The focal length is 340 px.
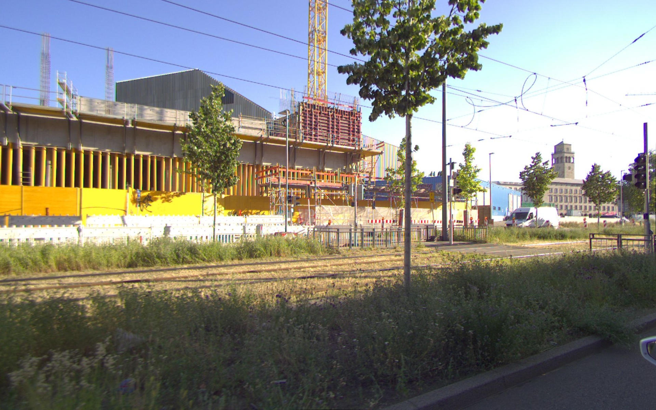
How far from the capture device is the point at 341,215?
27123 mm

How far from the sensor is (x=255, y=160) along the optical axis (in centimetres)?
2882

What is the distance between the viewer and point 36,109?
20.7m

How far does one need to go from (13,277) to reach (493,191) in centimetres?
7992

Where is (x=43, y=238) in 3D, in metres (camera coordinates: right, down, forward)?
(-9.35, 0.99, 10.97)

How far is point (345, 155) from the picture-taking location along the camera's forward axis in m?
33.5

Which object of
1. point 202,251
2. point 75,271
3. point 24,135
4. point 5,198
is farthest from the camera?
point 24,135

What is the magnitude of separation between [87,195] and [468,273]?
18777 mm

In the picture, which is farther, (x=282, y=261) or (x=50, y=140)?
(x=50, y=140)

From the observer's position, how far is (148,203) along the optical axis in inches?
831

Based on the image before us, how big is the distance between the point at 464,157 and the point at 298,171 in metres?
17.2

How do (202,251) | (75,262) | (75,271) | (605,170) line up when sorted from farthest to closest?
(605,170), (202,251), (75,262), (75,271)

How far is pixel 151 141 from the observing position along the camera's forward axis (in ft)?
81.4

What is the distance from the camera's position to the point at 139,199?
20.8 metres

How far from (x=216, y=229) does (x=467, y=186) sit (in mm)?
26517

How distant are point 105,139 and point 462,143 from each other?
103 ft

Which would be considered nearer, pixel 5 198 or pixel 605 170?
pixel 5 198

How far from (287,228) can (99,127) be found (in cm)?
1729

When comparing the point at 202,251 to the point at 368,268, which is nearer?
the point at 368,268

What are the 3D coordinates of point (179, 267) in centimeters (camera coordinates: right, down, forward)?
(-431, 163, 959)

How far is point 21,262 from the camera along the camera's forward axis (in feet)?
29.0

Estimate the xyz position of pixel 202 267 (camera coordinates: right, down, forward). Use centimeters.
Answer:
(-372, 168, 974)

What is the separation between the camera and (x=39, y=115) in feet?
70.8
